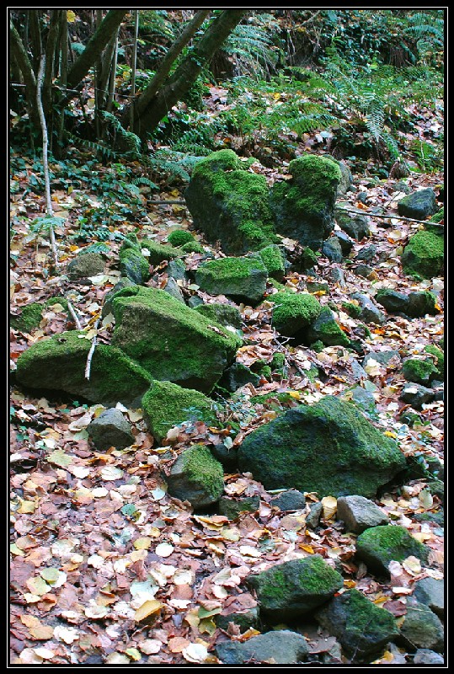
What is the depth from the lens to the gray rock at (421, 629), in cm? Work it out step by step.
Edge pixels: (417, 602), (417, 648)
True span across the view ≈ 20.7 cm
Span in the image = 648 - 602 = 46 px
Focal length ≈ 560 px
Distance from the camera = focal length · true span / span in the image = 560 · 20.7 / 46 = 252.0 cm
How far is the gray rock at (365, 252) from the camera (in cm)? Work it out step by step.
Edge pixels: (355, 256), (375, 256)
True span across the view ≈ 24.3 cm
Span in the image = 375 - 355 = 20 px
Distance from the camera = focal length · true span / span in the image = 560 · 24.3 / 20 = 680.4 cm
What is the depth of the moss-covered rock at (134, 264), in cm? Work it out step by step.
Edge pixels: (134, 248), (134, 283)
True span across the view ≈ 34.8 cm
Span in the image = 283 - 248 = 35 px
Distance from the camera = focal length · true span / span in the image = 560 · 34.8 / 35 = 556.8 cm
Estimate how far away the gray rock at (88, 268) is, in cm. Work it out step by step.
Edge pixels: (66, 271), (106, 260)
True span across the view ≈ 41.4 cm
Span in the image = √((106 - 66)² + (271 - 260)²) = 41 px
Distance from the camera = focal length · true span / span in the image = 560 · 41.4 / 41 = 565.5 cm
